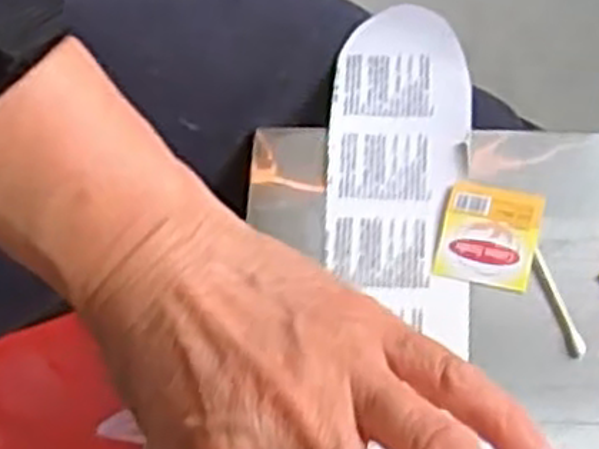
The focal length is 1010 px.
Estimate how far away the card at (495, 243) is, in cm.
42.6
